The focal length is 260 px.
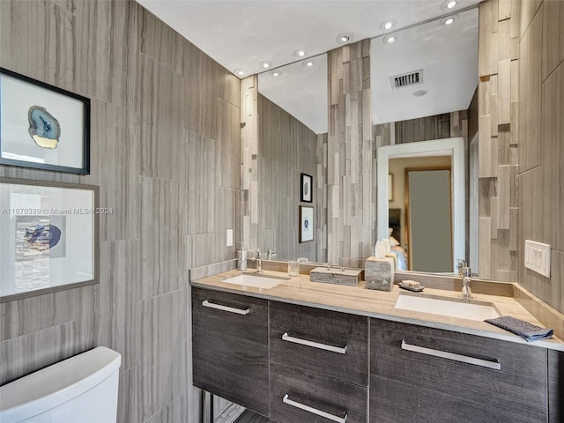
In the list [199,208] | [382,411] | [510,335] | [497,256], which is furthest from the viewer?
[199,208]

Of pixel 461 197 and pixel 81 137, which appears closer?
pixel 81 137

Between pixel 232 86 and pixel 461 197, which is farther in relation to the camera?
pixel 232 86

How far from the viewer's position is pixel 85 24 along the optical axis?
120 cm

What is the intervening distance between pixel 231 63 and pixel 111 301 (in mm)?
1747

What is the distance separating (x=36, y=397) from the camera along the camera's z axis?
0.87 m

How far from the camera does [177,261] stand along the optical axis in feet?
5.35

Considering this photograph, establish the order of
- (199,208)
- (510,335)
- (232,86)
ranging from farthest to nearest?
(232,86) → (199,208) → (510,335)

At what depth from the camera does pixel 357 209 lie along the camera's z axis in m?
1.74

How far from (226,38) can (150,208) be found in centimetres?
117

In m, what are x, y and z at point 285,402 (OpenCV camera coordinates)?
(0.02, 0.96, 1.33)

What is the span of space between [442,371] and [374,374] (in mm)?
262

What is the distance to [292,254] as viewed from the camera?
198 centimetres

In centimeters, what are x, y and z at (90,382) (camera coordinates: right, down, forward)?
(-71, 64, 98)

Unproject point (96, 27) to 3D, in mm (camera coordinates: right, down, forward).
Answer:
(-867, -859, 1237)

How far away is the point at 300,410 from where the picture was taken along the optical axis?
1299 millimetres

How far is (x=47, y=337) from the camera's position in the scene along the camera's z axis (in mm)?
1065

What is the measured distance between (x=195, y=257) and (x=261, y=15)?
1.51m

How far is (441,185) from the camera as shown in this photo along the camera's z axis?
1.56 meters

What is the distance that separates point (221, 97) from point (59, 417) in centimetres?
193

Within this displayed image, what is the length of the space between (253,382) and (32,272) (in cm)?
114

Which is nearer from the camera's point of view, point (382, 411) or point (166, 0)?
point (382, 411)

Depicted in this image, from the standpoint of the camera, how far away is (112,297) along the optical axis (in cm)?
129
